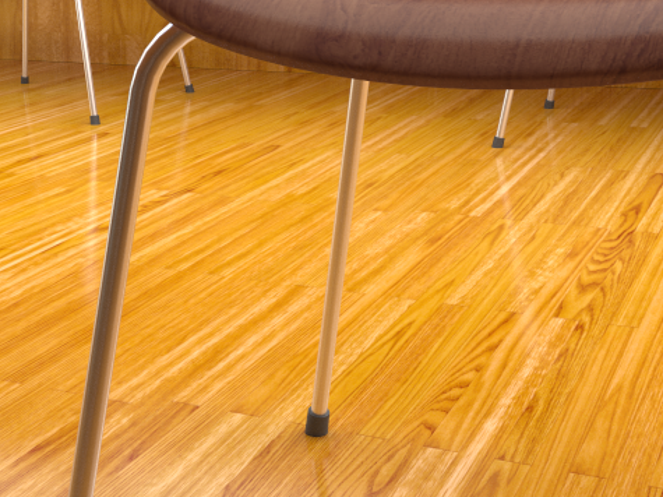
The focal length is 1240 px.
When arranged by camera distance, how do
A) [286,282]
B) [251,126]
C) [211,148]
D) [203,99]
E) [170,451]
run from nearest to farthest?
[170,451], [286,282], [211,148], [251,126], [203,99]

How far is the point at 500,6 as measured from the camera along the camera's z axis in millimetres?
479

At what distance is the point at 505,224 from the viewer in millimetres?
1513

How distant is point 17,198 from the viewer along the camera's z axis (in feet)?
5.40

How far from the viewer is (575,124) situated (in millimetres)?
2105

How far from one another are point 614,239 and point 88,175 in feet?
2.49

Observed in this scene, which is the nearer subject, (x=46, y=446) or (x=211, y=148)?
(x=46, y=446)

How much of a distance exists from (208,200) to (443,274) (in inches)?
16.8

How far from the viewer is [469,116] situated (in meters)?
2.19

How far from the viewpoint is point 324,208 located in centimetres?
159

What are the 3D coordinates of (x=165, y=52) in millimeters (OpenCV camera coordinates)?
(-74, -87, 541)

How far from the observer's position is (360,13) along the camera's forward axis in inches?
19.4

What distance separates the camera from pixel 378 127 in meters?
2.10

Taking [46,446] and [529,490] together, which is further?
[46,446]

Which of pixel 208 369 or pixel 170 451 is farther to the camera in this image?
pixel 208 369

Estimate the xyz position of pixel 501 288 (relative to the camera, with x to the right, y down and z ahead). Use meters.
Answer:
(0.17, 0.04, 1.28)

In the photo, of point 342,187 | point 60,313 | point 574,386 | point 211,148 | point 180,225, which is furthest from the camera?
point 211,148

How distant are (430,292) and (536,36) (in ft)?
2.68

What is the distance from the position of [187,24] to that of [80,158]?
4.64 ft

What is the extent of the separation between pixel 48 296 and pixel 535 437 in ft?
1.79

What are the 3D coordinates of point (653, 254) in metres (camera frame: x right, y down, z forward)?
(0.35, 0.01, 1.39)

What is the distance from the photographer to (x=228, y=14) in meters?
0.51

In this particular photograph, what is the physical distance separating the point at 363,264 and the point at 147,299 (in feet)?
0.82
